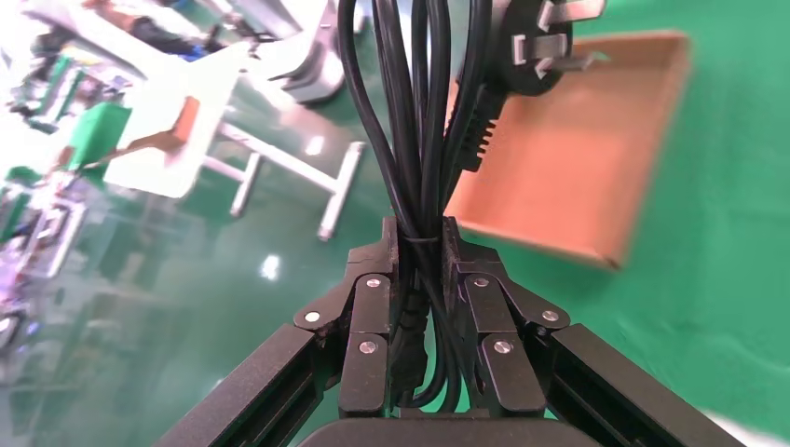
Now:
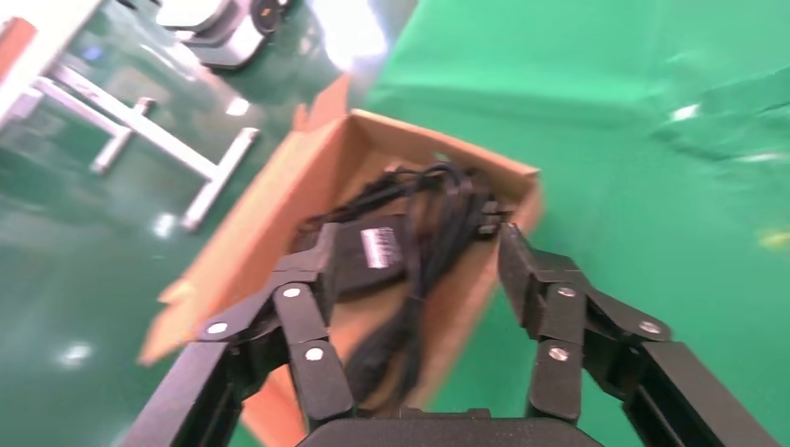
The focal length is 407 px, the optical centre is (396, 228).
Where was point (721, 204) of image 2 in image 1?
out of view
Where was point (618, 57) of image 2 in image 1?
out of view
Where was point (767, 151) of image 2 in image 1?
out of view
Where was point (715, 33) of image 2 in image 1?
out of view
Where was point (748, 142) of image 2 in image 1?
out of view
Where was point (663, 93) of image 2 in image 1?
out of view
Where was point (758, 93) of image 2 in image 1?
out of view
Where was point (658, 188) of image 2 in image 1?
out of view
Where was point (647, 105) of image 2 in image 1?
out of view
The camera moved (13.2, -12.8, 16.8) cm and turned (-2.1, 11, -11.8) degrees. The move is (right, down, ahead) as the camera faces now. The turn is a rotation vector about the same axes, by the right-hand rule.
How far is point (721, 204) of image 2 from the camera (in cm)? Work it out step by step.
In image 1: out of view, so can't triangulate
Depth ≈ 25.3 cm
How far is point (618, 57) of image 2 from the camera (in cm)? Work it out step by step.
In image 1: out of view, so can't triangulate
Depth ≈ 32.0 cm
